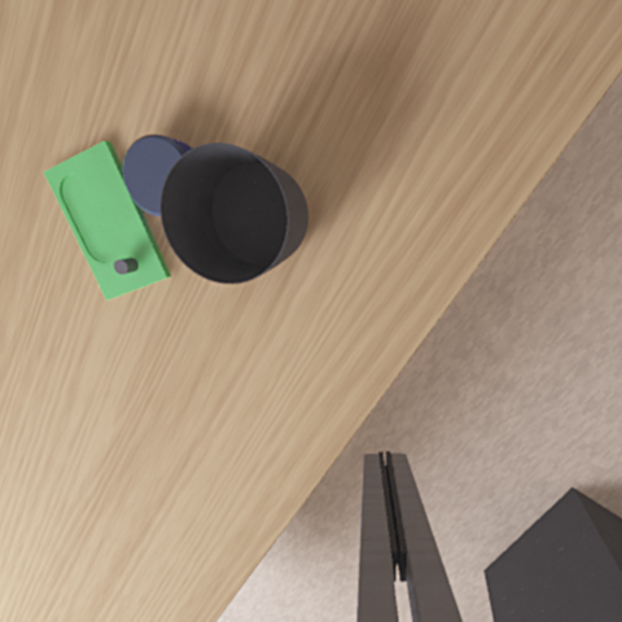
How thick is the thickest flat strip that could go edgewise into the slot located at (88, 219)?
Approximately 0.046 meters.
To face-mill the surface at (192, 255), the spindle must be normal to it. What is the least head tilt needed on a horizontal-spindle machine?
Approximately 3 deg.
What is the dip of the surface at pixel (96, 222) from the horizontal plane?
Approximately 0 deg.
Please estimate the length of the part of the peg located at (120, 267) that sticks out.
Approximately 0.019 meters.
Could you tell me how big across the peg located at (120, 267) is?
Approximately 0.019 meters.
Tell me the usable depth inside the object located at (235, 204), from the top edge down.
Approximately 0.085 meters.
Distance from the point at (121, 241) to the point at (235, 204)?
Approximately 0.157 meters.
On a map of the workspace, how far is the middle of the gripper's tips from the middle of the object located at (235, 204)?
Approximately 0.181 meters.
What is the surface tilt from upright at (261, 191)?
Approximately 90 deg.
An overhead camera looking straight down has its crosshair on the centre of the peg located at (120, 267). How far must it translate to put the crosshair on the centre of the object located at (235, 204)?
Approximately 0.178 meters.
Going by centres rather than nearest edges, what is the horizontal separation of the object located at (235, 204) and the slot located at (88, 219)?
Approximately 0.218 meters.
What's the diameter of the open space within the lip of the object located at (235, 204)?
Approximately 0.125 meters.
